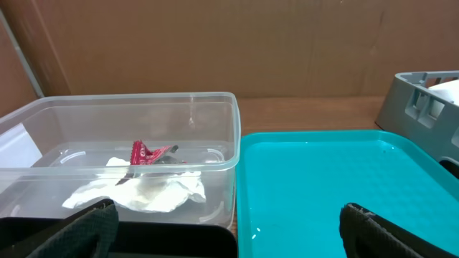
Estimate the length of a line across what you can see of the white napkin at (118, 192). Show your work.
Real size: about 14.1 cm
Opposite edges: (73, 193), (203, 191)
Size in the image = sqrt((203 - 73)^2 + (193 - 191)^2) = 130 px
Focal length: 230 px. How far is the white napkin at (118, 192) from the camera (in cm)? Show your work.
Distance = focal length * real size / size in the image = 230 * 14.1 / 130 = 24.9 cm
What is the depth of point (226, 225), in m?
0.277
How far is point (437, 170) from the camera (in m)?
0.336
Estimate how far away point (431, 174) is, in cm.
34.0
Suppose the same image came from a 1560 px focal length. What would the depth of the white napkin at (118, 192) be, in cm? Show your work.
Distance = focal length * real size / size in the image = 1560 * 14.1 / 130 = 169.2 cm
